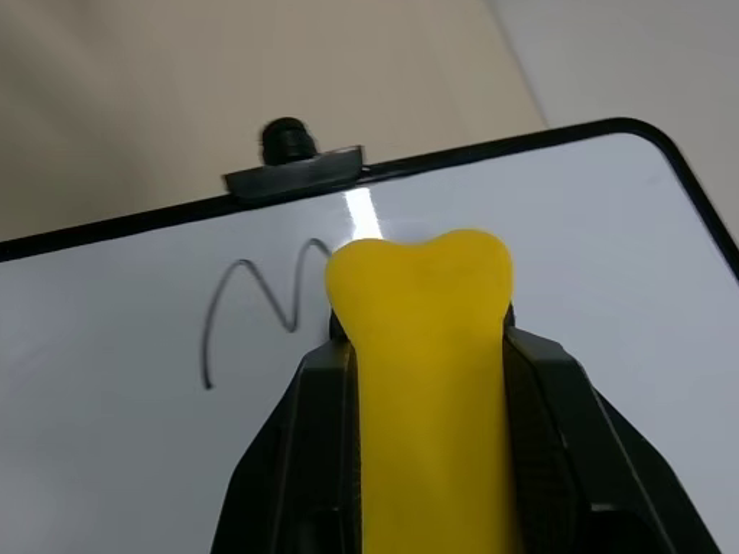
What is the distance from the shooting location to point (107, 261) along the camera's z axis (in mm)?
113

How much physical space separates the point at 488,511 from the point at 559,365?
23 millimetres

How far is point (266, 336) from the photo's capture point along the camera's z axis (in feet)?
0.366

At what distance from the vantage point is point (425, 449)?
85 millimetres

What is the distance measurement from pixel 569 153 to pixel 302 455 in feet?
0.316

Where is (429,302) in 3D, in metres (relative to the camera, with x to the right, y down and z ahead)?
(0.010, 0.004, 0.098)

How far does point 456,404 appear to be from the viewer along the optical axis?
0.290 feet

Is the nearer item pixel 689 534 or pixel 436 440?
pixel 689 534

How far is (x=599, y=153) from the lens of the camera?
13.0 cm

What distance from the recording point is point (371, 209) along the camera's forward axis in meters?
0.123

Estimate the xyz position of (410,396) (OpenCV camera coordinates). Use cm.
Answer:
(0.7, 1.9, 8.9)

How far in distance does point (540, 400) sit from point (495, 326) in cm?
2.4

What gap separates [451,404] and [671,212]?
73mm

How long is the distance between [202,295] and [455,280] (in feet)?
0.164

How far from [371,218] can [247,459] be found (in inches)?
2.61

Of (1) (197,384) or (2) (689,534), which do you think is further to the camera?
(1) (197,384)

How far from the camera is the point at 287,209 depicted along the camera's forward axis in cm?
12.2

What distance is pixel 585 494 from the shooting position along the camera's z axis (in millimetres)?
60

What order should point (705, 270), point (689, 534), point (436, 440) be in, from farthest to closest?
1. point (705, 270)
2. point (436, 440)
3. point (689, 534)

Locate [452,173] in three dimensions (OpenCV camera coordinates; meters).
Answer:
(0.018, -0.023, 0.127)

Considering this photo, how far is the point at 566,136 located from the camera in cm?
13.1

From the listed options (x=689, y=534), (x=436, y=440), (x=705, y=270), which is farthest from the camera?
(x=705, y=270)

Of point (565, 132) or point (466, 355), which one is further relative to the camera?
point (565, 132)
